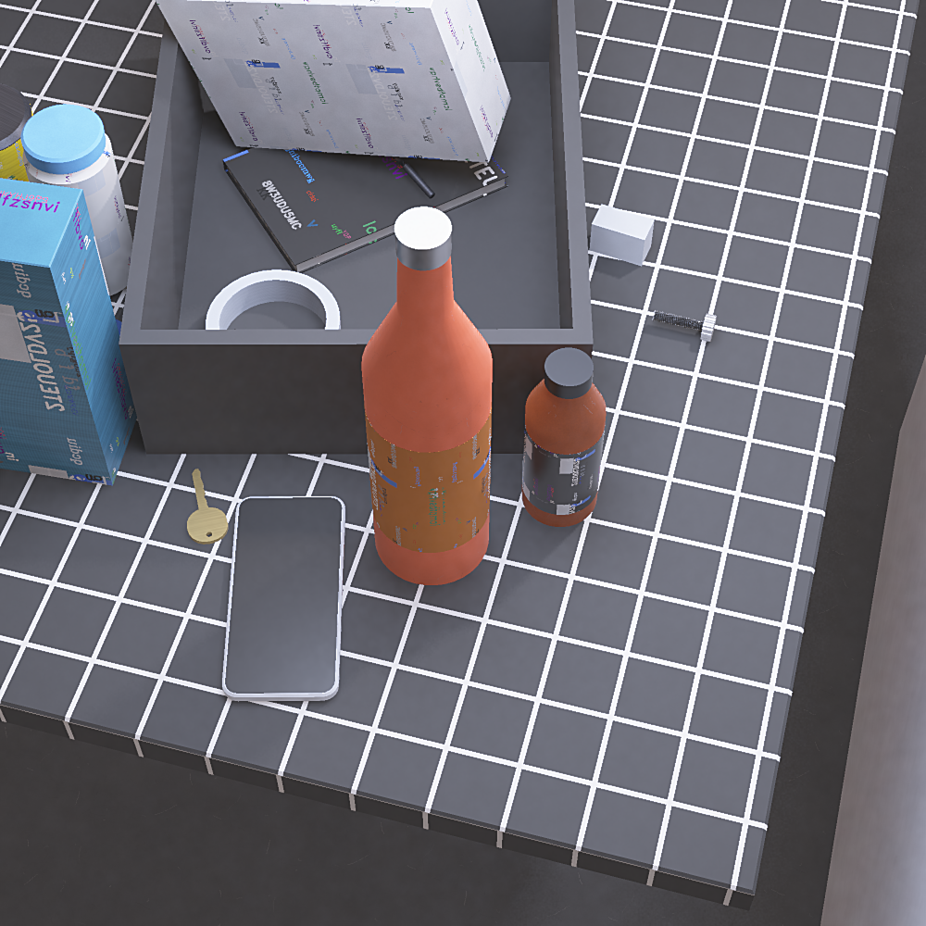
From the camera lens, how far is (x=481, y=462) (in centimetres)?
108.0

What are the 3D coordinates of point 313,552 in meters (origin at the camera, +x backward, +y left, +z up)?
(-1.168, 0.098, -0.059)

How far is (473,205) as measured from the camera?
53.26 inches

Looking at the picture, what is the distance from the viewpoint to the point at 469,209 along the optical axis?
1350 millimetres

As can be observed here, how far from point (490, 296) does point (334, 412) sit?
18.0 centimetres

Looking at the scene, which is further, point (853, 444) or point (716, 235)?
point (853, 444)

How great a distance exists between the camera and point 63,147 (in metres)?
1.189

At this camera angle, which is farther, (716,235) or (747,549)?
(716,235)

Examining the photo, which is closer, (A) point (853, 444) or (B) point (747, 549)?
(B) point (747, 549)

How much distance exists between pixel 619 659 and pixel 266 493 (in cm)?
26.6

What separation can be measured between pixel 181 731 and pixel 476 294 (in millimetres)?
396

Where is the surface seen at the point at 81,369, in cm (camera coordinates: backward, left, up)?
(-110.6, 23.7, 5.8)

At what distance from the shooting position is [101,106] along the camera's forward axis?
1419 millimetres

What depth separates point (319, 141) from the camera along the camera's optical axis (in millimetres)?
1338

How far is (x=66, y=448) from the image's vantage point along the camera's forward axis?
46.45 inches

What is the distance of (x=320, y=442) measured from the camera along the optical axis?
121.2cm

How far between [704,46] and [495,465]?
1.488 ft
